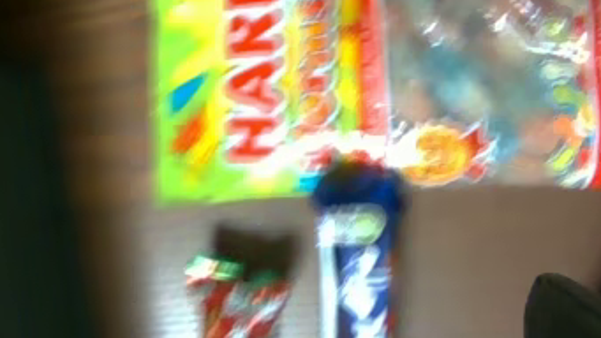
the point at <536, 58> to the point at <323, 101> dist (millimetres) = 73
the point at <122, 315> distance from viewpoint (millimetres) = 246
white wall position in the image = no white wall in this image
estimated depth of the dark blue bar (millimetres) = 203
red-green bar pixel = <235, 328>
